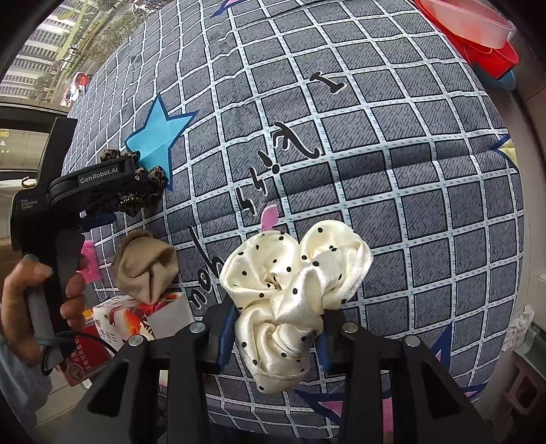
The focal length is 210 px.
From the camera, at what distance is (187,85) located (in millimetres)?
182

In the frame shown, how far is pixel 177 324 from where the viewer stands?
17.5 centimetres

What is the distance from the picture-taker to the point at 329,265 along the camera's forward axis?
3.67 inches

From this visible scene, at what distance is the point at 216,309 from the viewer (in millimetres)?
95

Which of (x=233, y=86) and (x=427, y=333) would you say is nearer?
(x=427, y=333)

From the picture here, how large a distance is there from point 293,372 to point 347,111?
0.179 m

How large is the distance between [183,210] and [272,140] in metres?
0.109

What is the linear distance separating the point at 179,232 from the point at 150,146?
0.115m

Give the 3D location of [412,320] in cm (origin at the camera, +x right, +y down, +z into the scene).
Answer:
(11.6, 7.4, 14.0)

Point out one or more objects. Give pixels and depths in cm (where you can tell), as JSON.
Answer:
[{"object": "leopard scrunchie", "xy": [154, 178], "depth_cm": 18.5}, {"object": "cream polka-dot scrunchie", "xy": [293, 273]}, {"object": "beige sock ball", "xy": [147, 266], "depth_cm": 17.2}]

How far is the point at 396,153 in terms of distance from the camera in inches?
5.24

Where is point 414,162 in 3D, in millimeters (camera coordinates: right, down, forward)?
(107, -54, 130)

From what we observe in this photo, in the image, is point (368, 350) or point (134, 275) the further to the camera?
point (134, 275)

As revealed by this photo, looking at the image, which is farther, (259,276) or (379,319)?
(379,319)

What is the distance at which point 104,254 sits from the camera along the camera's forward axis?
0.253 m

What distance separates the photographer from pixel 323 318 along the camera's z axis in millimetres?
88

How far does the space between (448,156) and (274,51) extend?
0.607 feet

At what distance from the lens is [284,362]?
0.083 metres
